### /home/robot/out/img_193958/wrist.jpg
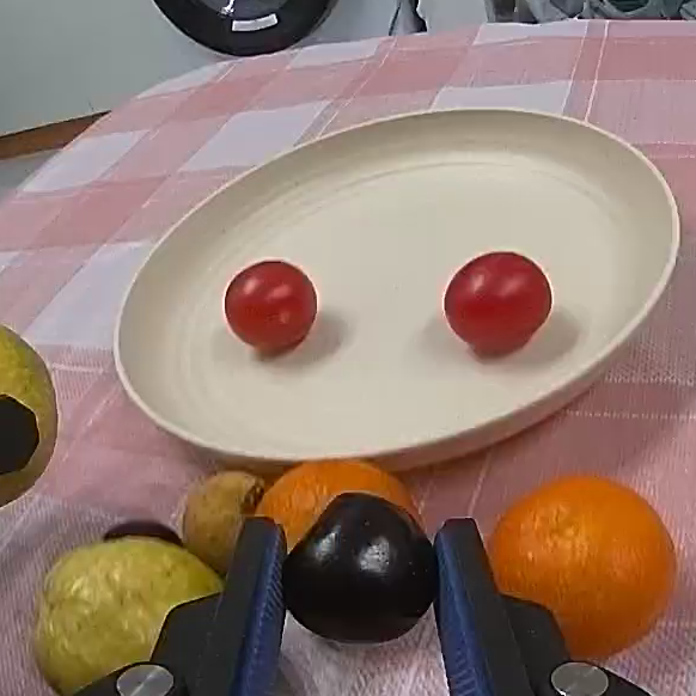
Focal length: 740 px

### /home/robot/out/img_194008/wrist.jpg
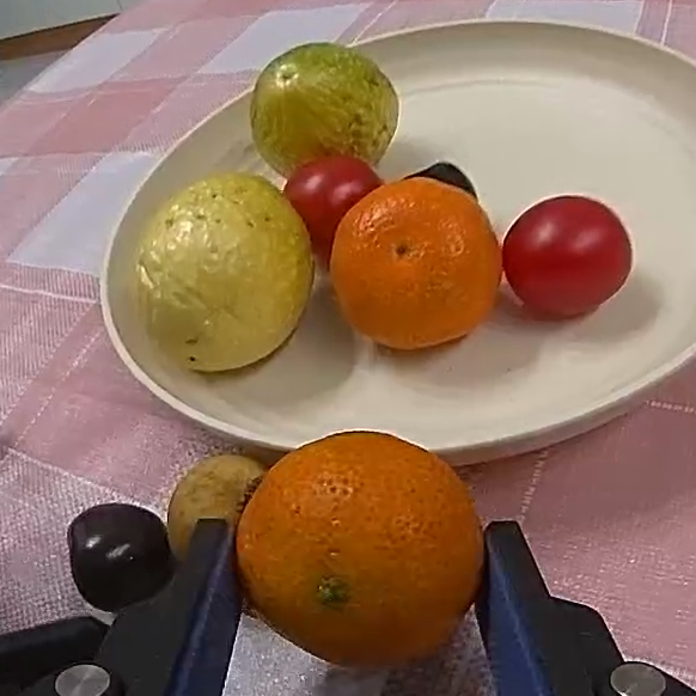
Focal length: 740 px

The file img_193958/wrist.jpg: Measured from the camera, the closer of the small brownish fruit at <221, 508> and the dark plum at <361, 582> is the dark plum.
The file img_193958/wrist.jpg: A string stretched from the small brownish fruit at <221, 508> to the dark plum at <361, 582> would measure 7.5 cm.
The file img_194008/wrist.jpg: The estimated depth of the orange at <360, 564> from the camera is 10.5 cm.
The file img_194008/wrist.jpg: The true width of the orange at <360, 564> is 3.9 cm.
